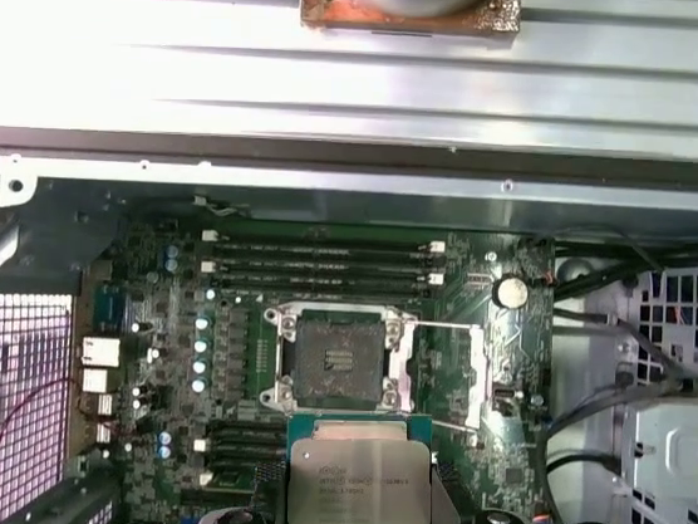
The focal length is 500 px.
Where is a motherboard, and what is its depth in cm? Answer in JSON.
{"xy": [251, 323], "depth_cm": 33.6}
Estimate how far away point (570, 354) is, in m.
0.350
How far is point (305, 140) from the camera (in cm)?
18.7
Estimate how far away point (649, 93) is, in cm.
36.4
